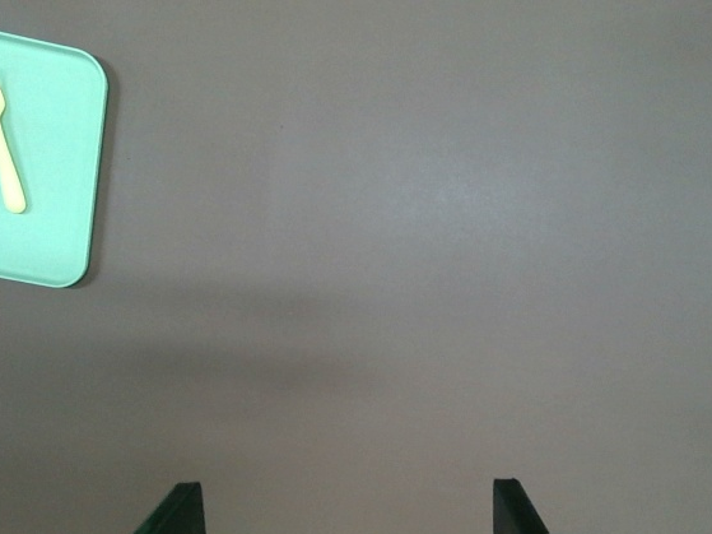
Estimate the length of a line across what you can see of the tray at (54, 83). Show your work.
Physical size ~ 26.8 cm
Edges: (38, 41), (38, 283)
Apparent size = 283 - 41 = 242 px
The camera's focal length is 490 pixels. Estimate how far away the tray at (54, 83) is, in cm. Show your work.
Depth = focal length * physical size / apparent size = 490 * 26.8 / 242 = 54.3 cm
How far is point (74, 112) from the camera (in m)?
0.55
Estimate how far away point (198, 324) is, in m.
0.59
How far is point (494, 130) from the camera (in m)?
0.57
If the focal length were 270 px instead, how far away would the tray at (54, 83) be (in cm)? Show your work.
Depth = focal length * physical size / apparent size = 270 * 26.8 / 242 = 29.9 cm
